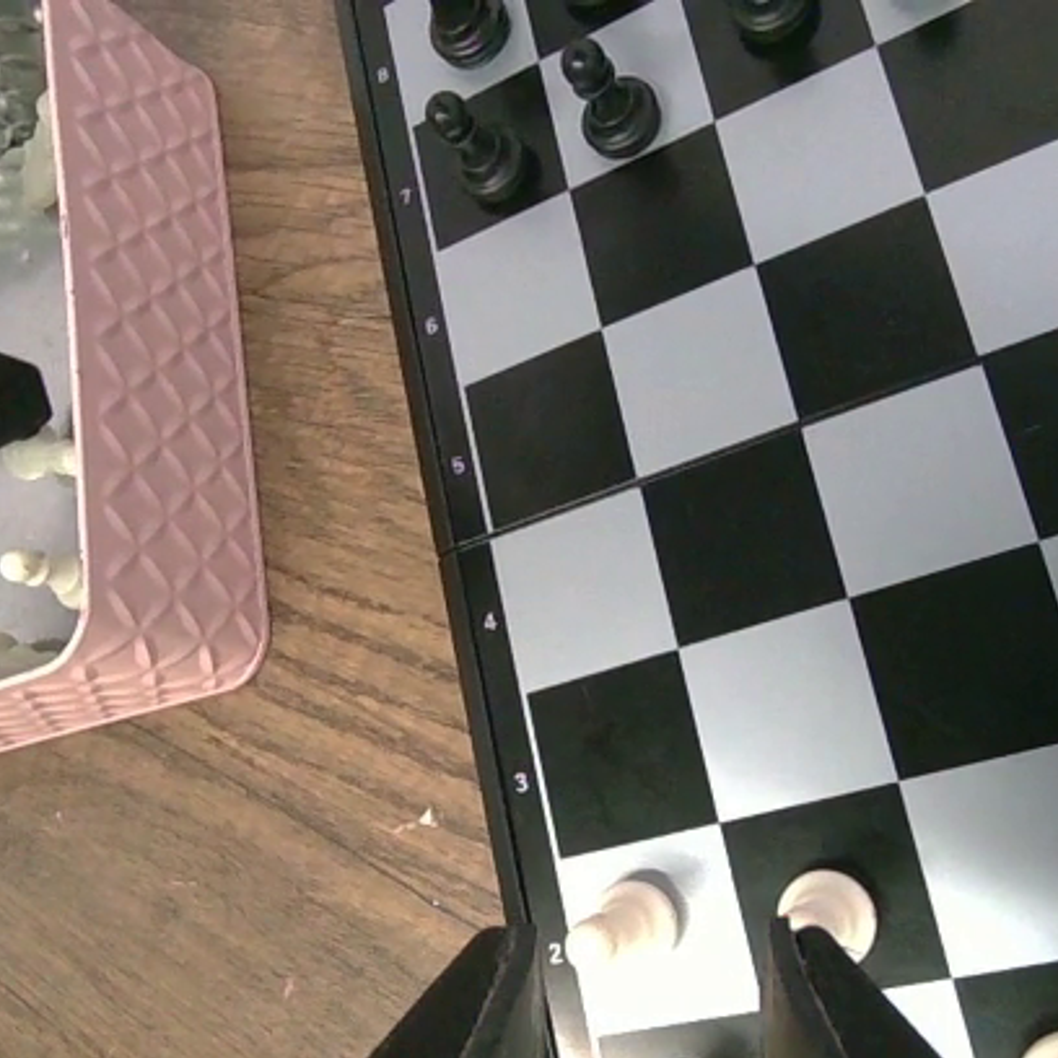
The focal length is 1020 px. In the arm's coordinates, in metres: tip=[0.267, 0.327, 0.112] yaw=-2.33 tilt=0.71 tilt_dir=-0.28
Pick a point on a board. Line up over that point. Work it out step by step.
Board: at (950, 493)
Where the gripper would land: (819, 911)
Offset right in the image ~ 0.024 m
Offset up in the image ~ 0.068 m
Image right, in the arm's axes = (cos(yaw), sin(yaw)) = (cos(-2.33), sin(-2.33)) = (-0.688, -0.725)
Image up, in the arm's axes = (-sin(yaw), cos(yaw)) = (0.725, -0.688)
Move = offset right * image right + offset up * image up = 0.024 * (-0.688, -0.725) + 0.068 * (0.725, -0.688) = (0.033, -0.064) m
Goal = tip + move = (0.267, 0.327) + (0.033, -0.064) = (0.300, 0.263) m
Length of the move = sqrt(0.033**2 + (-0.064)**2) = 0.072 m
Lined up before moving (within 0.02 m)? 0.072 >= 0.02, so no
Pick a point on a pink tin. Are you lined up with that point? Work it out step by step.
Pink tin: at (146, 390)
Where the gripper would land: (819, 911)
Offset right in the image ~ -0.139 m
Offset up in the image ~ 0.105 m
Image right, in the arm's axes = (cos(yaw), sin(yaw)) = (cos(-2.33), sin(-2.33)) = (-0.688, -0.725)
Image up, in the arm's axes = (-sin(yaw), cos(yaw)) = (0.725, -0.688)
Move = offset right * image right + offset up * image up = -0.139 * (-0.688, -0.725) + 0.105 * (0.725, -0.688) = (0.172, 0.029) m
Goal = tip + move = (0.267, 0.327) + (0.172, 0.029) = (0.439, 0.356) m
Length of the move = sqrt(0.172**2 + 0.029**2) = 0.174 m
Lined up (within 0.02 m)? 0.174 >= 0.02, so no
